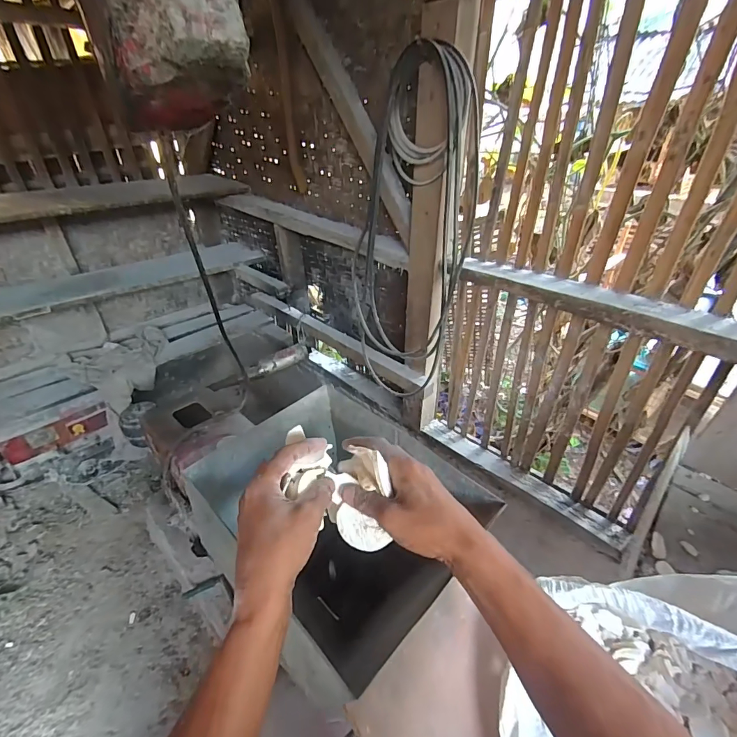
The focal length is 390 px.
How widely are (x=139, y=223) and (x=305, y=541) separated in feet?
6.35

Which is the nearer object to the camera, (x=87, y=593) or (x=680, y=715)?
(x=680, y=715)

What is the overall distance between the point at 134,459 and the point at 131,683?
82.9cm

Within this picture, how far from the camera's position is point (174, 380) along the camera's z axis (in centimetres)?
211.5

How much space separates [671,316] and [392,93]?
2.497 ft

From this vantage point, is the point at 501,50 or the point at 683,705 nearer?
the point at 683,705

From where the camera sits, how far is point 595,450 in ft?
3.60

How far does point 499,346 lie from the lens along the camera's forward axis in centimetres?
113.7

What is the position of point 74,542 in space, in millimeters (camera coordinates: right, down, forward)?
(-1188, 701, 1577)

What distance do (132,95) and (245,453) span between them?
1.590ft

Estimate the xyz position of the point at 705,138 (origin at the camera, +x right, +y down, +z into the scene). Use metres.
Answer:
(0.584, -0.399, 0.689)

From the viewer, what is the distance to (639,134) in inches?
29.39

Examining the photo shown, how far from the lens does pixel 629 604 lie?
1.534ft

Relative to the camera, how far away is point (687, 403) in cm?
87.7

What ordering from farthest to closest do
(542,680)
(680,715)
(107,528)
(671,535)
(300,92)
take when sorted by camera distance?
(107,528) > (300,92) > (671,535) > (680,715) > (542,680)

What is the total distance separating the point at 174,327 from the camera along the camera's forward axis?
1810 mm

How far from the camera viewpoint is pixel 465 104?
0.82 meters

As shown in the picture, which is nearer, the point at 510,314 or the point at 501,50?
the point at 510,314

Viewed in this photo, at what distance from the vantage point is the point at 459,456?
1.36m

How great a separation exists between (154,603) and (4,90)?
185.1 centimetres

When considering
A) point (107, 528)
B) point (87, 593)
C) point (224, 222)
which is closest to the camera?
point (87, 593)

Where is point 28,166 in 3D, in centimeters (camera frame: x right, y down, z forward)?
(-126.4, -75.2, 145.7)

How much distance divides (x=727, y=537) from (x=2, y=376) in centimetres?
232.4
